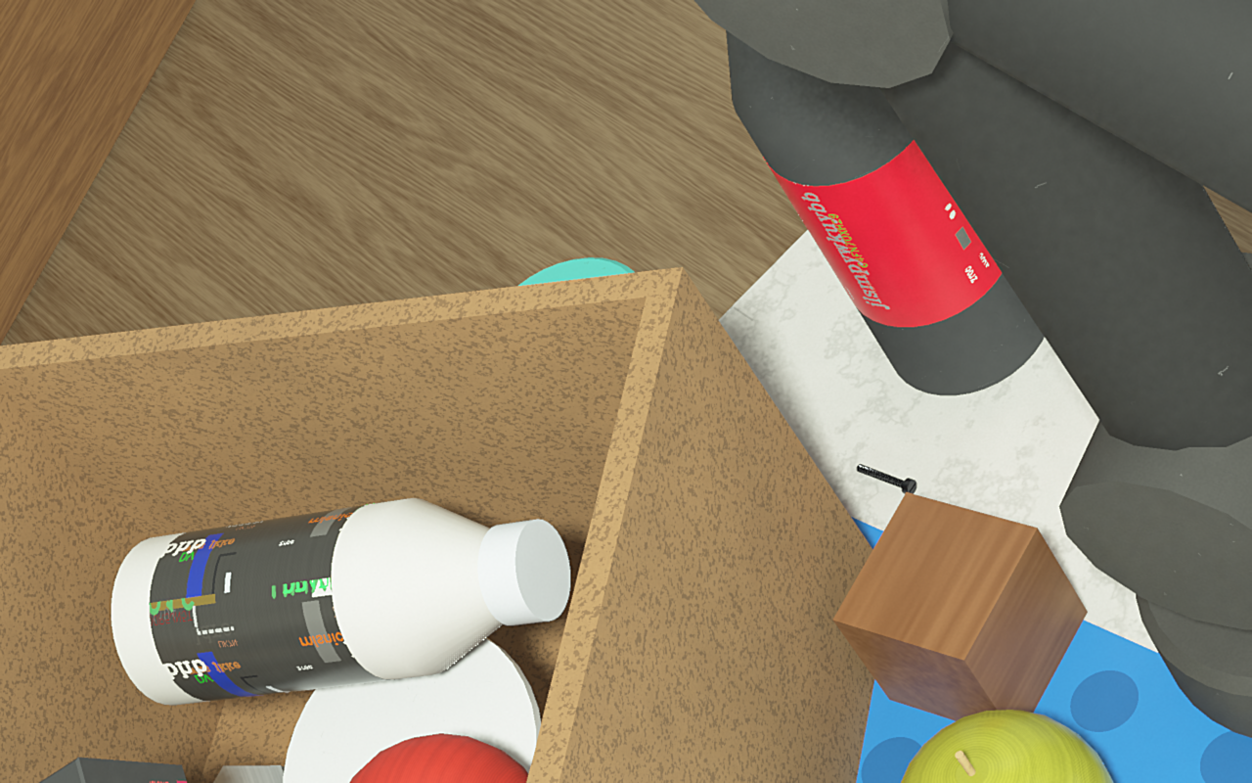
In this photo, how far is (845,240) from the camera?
1.002 metres

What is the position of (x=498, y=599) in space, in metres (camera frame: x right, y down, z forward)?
(-0.037, 0.060, 0.909)

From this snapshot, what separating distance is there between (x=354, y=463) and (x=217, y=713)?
146mm

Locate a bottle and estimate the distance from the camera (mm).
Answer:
(327, 599), 924 mm

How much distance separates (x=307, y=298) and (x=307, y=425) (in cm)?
137.5

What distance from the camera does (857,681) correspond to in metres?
0.989

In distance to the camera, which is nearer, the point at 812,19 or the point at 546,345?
the point at 812,19

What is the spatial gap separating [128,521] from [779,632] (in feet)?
0.840

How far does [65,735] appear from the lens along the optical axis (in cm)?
103.2

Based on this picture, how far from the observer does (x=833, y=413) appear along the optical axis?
107.9 centimetres

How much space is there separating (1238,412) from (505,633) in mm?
327

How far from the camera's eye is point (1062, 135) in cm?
75.8

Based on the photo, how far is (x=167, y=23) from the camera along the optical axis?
8.586 ft

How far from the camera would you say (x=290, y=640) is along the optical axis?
0.934 metres

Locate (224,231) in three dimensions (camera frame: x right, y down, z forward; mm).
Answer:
(-315, -125, 2452)

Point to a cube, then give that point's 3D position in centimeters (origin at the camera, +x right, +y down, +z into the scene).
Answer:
[961, 611], at (10.1, 6.6, 94.1)

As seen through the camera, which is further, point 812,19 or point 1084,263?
point 1084,263

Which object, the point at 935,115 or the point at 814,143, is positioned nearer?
the point at 935,115

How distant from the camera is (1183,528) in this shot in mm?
850
